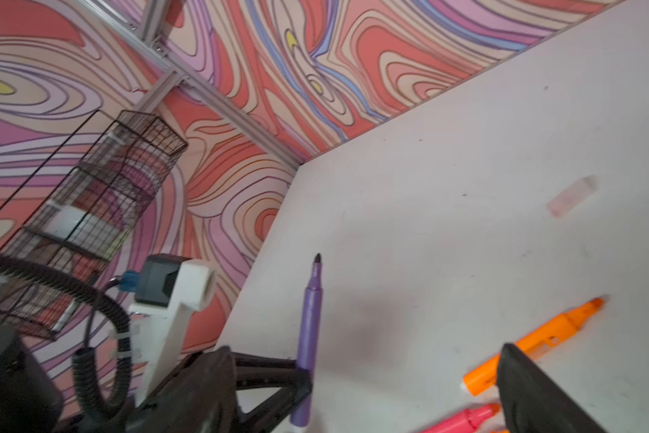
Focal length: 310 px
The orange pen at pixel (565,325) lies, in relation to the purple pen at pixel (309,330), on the right side of it in the image.
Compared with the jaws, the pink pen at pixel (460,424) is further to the right in the image.
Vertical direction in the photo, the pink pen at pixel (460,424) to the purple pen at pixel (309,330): up.
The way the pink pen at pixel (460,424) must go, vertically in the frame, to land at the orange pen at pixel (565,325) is up.
